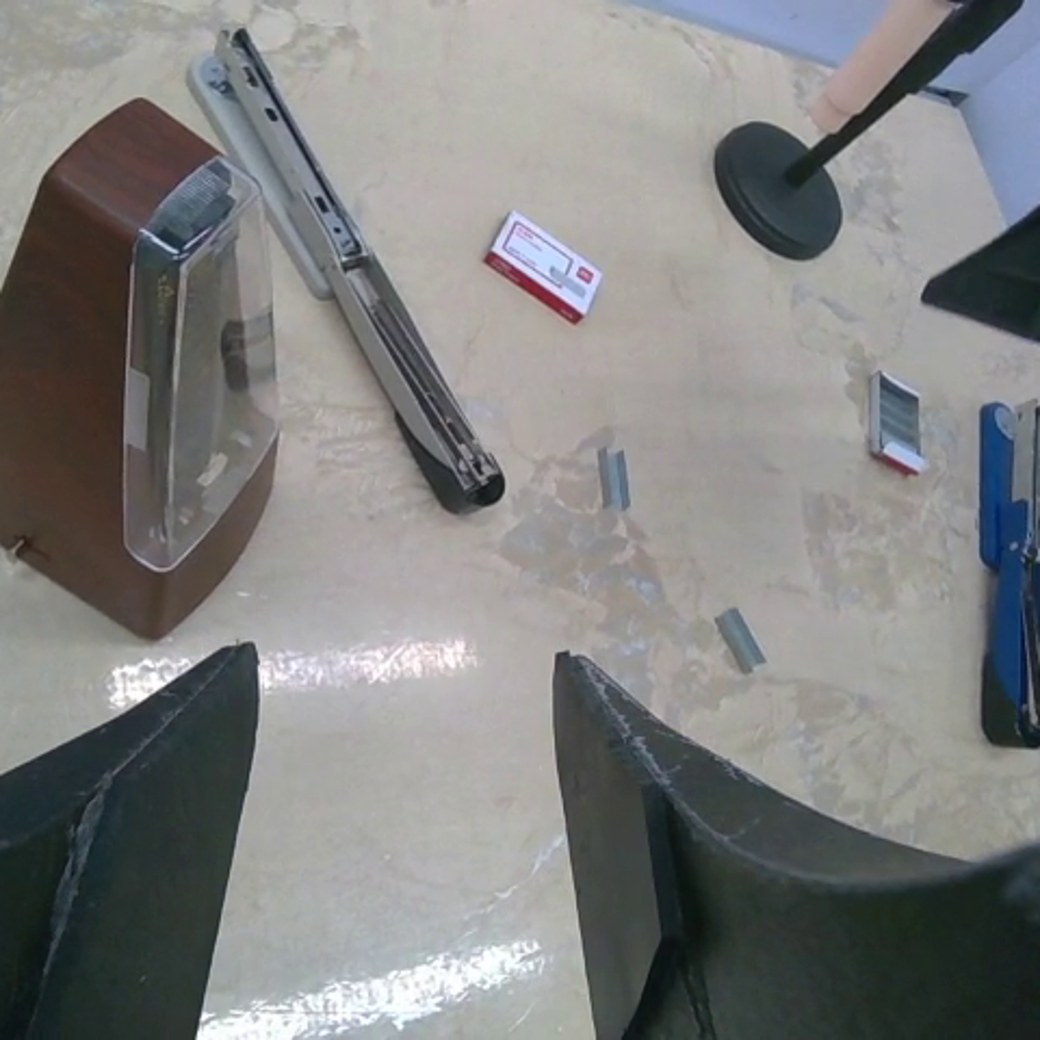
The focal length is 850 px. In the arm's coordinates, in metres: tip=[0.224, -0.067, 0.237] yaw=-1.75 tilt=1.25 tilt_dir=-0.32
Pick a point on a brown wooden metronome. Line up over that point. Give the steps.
Brown wooden metronome: pixel (113, 427)
Spot straight below the gripper: (204, 777)
Error right in the picture ~ -0.054 m
Error up in the picture ~ 0.081 m
Picture right, in the arm's axes = (cos(yaw), sin(yaw)) = (cos(-1.75), sin(-1.75)) = (-0.178, -0.984)
Picture up, in the arm's axes = (-sin(yaw), cos(yaw)) = (0.984, -0.178)
Move = error right * picture right + error up * picture up = -0.054 * (-0.178, -0.984) + 0.081 * (0.984, -0.178) = (0.089, 0.039) m
Goal = tip + move = (0.224, -0.067) + (0.089, 0.039) = (0.313, -0.028) m
Length of the move = sqrt(0.089**2 + 0.039**2) = 0.097 m
Lined up already (within 0.02 m)? 0.097 >= 0.02, so no
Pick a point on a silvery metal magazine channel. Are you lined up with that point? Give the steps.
Silvery metal magazine channel: pixel (232, 85)
Spot straight below the gripper: (204, 777)
Error right in the picture ~ -0.026 m (measured in the arm's xy plane; from this camera angle, the point appears right of the landing spot)
Error up in the picture ~ 0.343 m
Picture right, in the arm's axes = (cos(yaw), sin(yaw)) = (cos(-1.75), sin(-1.75)) = (-0.178, -0.984)
Picture up, in the arm's axes = (-sin(yaw), cos(yaw)) = (0.984, -0.178)
Move = error right * picture right + error up * picture up = -0.026 * (-0.178, -0.984) + 0.343 * (0.984, -0.178) = (0.342, -0.035) m
Goal = tip + move = (0.224, -0.067) + (0.342, -0.035) = (0.566, -0.102) m
Length of the move = sqrt(0.342**2 + (-0.035)**2) = 0.344 m
Lined up (within 0.02 m)? 0.344 >= 0.02, so no
